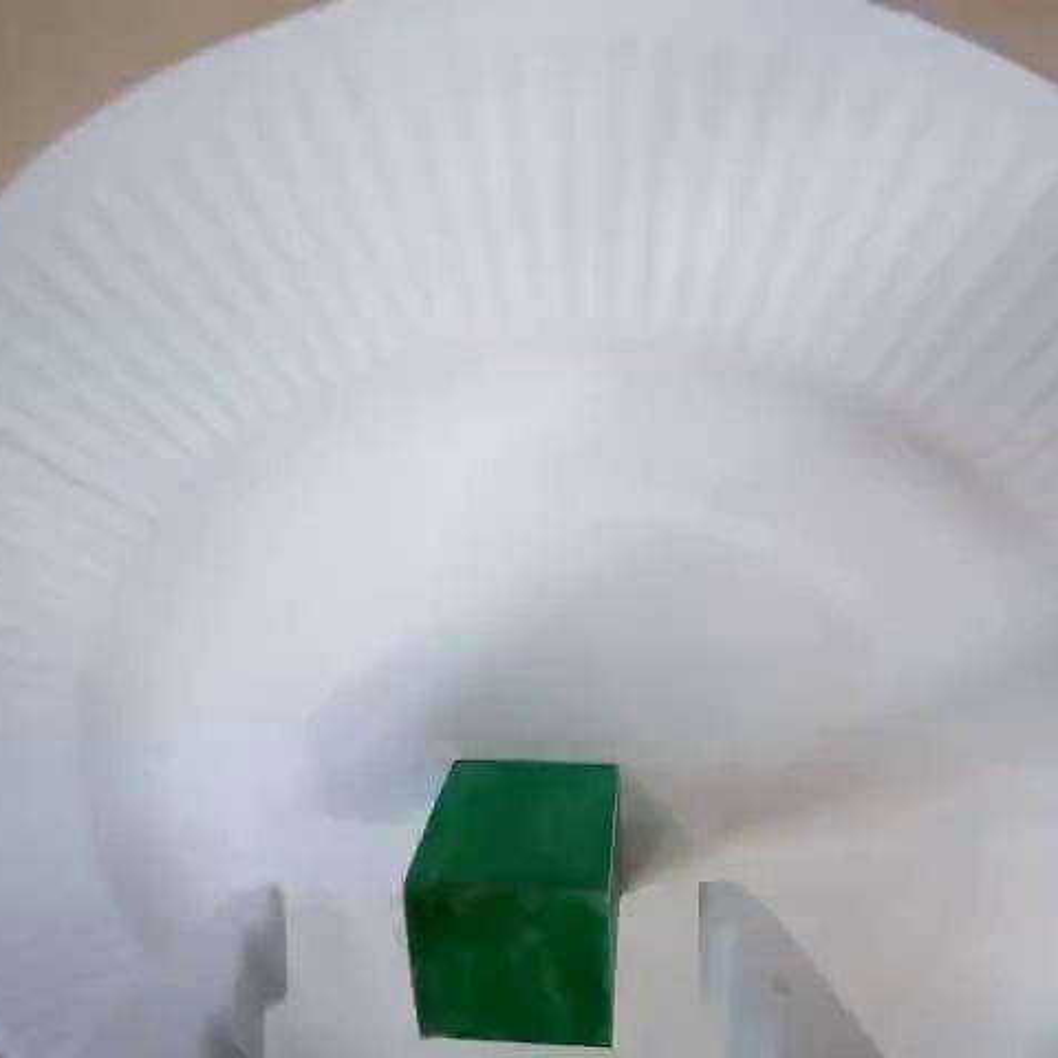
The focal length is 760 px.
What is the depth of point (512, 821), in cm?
9.3
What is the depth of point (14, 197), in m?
0.081
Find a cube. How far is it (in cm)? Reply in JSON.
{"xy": [510, 887], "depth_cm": 8.2}
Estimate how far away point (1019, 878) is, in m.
0.109
